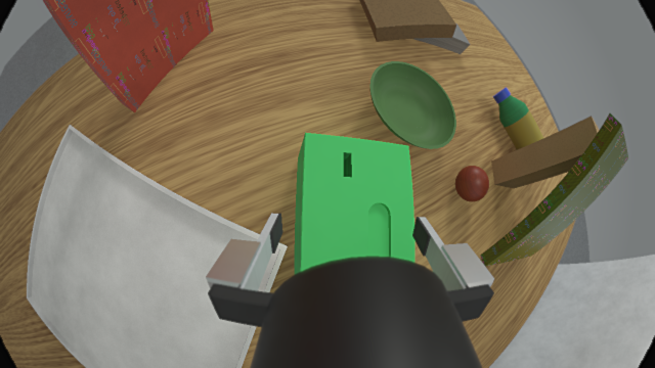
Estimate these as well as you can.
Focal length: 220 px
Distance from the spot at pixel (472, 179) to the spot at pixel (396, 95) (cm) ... 12.3 cm
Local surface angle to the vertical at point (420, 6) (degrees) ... 67°
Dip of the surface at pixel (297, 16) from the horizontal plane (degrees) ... 0°
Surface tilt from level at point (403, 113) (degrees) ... 0°
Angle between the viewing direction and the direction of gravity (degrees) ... 18°
